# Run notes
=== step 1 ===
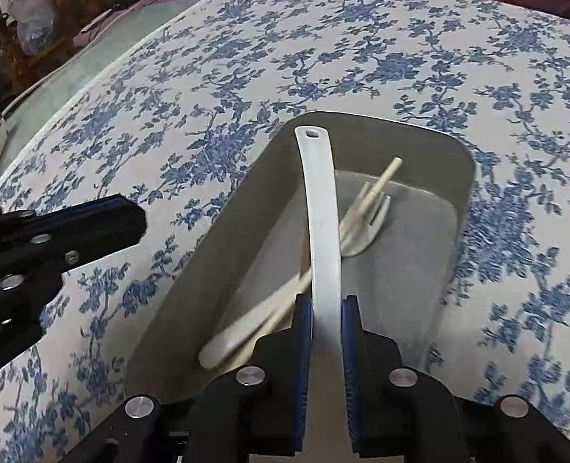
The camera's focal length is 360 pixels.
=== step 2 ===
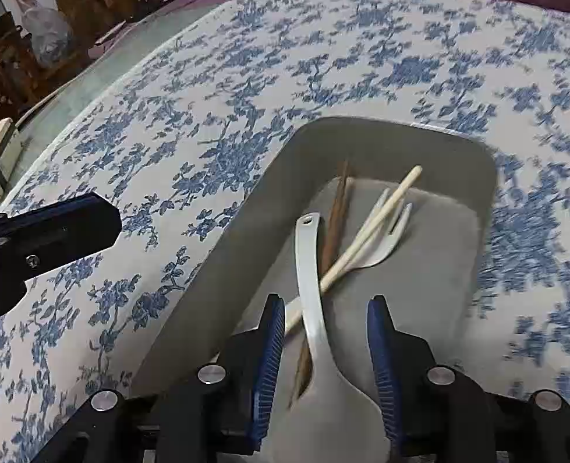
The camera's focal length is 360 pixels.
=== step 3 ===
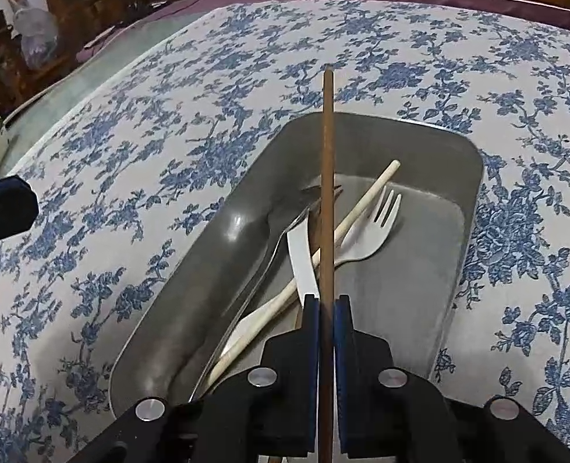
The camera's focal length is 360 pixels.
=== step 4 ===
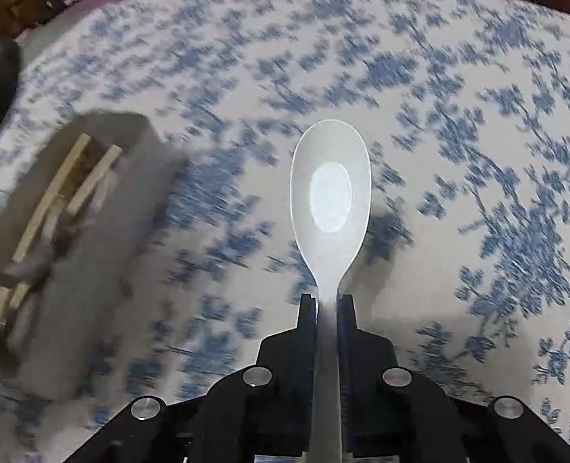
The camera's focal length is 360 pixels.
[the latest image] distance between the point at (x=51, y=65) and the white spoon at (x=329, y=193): 66.0 centimeters
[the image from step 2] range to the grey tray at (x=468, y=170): 18.3 centimeters
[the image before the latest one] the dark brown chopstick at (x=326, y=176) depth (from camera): 14.9 centimeters
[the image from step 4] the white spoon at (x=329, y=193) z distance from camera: 13.8 centimeters
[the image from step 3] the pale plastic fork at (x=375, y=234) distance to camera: 20.3 centimeters
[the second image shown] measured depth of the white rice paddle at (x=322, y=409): 14.8 centimeters
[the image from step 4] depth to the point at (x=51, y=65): 51.2 centimeters
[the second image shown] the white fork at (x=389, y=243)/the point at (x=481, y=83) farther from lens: the point at (x=481, y=83)
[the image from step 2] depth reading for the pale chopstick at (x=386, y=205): 19.0 centimeters
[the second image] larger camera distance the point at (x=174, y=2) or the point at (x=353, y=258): the point at (x=174, y=2)
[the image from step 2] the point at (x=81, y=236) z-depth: 11.2 centimeters
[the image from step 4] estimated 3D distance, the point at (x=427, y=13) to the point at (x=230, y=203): 34.7 centimeters
